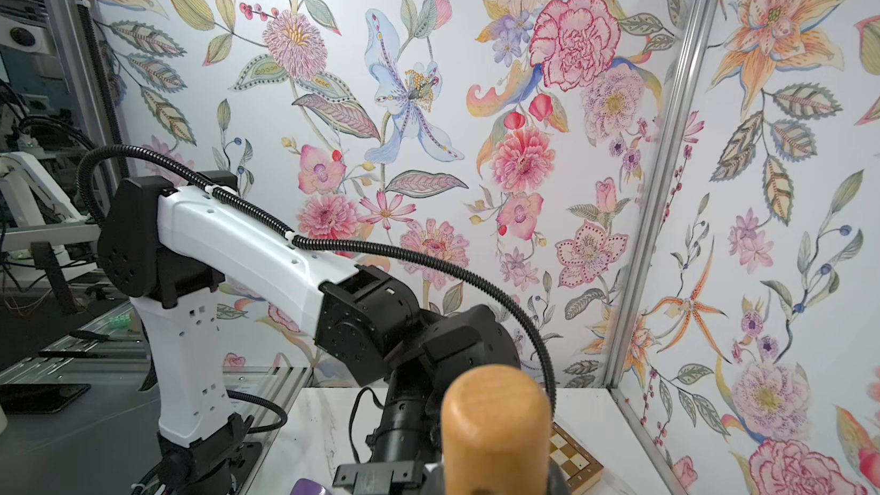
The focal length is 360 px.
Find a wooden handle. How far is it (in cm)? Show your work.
Location: (494, 401)
Edges: (446, 491), (545, 491)
Size in pixels = 545 - 446 = 99 px
Real size ≈ 2.1 cm
Distance from the camera = focal length * real size / size in pixels = 360 * 2.1 / 99 = 7.6 cm
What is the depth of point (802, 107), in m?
0.489
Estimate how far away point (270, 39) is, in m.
0.595
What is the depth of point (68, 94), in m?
0.558
